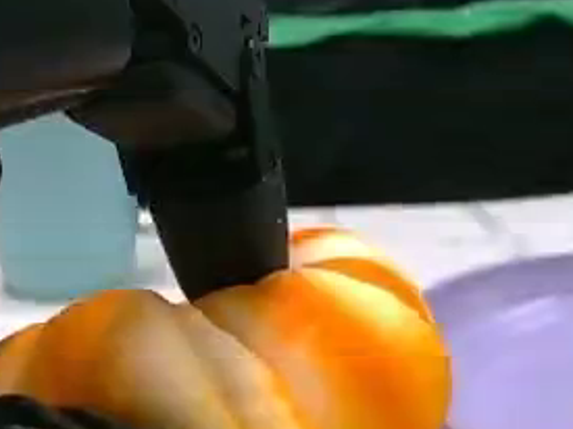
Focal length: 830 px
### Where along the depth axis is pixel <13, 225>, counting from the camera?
355 mm

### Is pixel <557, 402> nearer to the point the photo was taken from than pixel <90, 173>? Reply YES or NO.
YES

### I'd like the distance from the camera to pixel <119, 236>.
375 mm

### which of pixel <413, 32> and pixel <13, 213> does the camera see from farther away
Pixel <413, 32>

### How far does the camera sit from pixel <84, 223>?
361 mm

